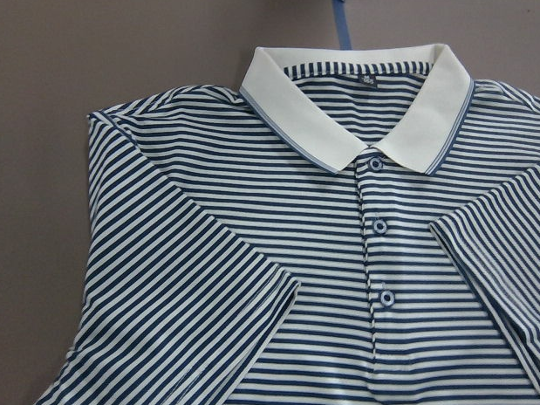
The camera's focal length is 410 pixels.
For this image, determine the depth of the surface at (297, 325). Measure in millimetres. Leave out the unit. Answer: 263
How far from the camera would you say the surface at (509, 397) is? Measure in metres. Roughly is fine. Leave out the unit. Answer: 0.26
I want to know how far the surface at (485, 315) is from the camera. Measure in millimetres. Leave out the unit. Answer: 278
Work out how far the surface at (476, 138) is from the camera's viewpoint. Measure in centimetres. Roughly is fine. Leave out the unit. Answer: 32
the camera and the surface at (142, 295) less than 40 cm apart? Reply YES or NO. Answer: YES
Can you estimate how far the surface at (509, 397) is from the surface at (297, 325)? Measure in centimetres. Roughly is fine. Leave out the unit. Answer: 15
